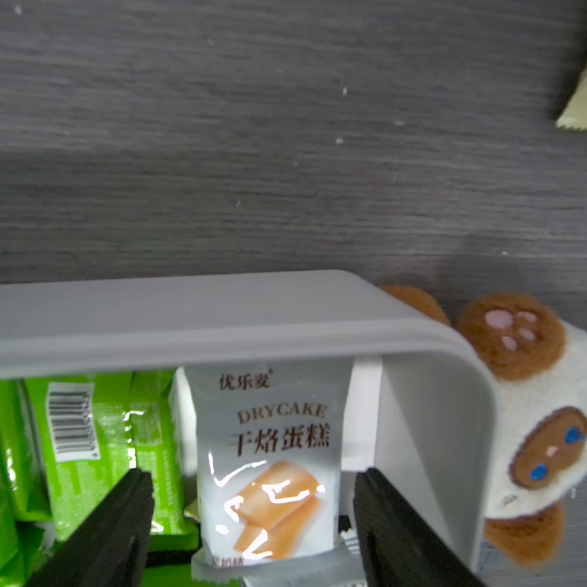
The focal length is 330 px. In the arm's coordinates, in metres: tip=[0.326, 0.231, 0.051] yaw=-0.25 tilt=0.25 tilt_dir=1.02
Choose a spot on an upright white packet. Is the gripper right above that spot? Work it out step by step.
Upright white packet: pixel (269, 457)
Going straight down, the gripper lands at: (264, 469)
Offset right in the image ≈ 0.002 m
Offset up in the image ≈ 0.004 m
Image right, in the arm's axes = (cos(yaw), sin(yaw)) = (cos(-0.25), sin(-0.25)) = (0.969, -0.247)
Image up, in the arm's axes = (-sin(yaw), cos(yaw)) = (0.247, 0.969)
Move = offset right × image right + offset up × image up = 0.002 × (0.969, -0.247) + 0.004 × (0.247, 0.969) = (0.003, 0.003) m
New position = tip + move = (0.326, 0.231) + (0.003, 0.003) = (0.329, 0.234) m
Distance to move = √(0.003² + 0.003²) = 0.004 m
Lined up (within 0.02 m)? 0.004 < 0.02, so yes
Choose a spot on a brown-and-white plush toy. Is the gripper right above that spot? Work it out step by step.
Brown-and-white plush toy: pixel (544, 432)
Going straight down, the gripper lands at: (264, 469)
Offset right in the image ≈ 0.090 m
Offset up in the image ≈ 0.007 m
Image right, in the arm's axes = (cos(yaw), sin(yaw)) = (cos(-0.25), sin(-0.25)) = (0.969, -0.247)
Image up, in the arm's axes = (-sin(yaw), cos(yaw)) = (0.247, 0.969)
Move = offset right × image right + offset up × image up = 0.090 × (0.969, -0.247) + 0.007 × (0.247, 0.969) = (0.089, -0.015) m
New position = tip + move = (0.326, 0.231) + (0.089, -0.015) = (0.415, 0.216) m
Distance to move = √(0.089² + (-0.015)²) = 0.090 m
Lined up (within 0.02 m)? 0.090 ≥ 0.02, so no
